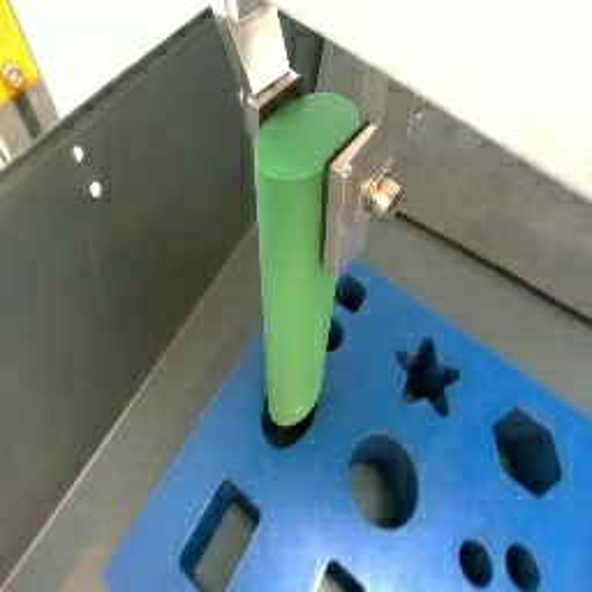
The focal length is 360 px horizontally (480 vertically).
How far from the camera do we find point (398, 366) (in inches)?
10.04

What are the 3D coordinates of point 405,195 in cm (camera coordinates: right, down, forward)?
(12.3, -8.0, 38.0)

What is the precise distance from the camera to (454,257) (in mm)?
367

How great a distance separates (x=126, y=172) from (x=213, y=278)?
0.117m

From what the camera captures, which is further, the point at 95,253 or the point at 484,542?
the point at 95,253

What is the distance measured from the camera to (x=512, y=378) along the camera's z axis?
25.4cm

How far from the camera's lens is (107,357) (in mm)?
262

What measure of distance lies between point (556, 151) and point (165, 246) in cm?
26.5

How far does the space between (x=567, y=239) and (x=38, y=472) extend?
452 mm

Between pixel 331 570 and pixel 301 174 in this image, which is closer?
pixel 301 174

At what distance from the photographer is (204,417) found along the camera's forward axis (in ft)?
0.765

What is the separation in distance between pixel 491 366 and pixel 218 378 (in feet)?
0.684

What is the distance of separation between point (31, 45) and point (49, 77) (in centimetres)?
1.5

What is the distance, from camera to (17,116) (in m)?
0.227

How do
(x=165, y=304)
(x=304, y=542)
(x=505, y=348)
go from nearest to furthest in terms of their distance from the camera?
(x=304, y=542) → (x=165, y=304) → (x=505, y=348)

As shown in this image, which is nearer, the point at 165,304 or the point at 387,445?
the point at 387,445

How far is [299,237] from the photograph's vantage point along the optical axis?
0.126m

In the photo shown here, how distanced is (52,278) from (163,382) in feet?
0.349

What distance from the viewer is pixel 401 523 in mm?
224

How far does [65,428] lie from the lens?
246mm

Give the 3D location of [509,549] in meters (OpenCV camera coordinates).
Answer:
(0.130, 0.112, 0.210)

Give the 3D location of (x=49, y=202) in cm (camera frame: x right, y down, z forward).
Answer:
(-13.9, -4.1, 20.8)

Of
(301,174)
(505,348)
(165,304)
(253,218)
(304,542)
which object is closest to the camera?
(301,174)
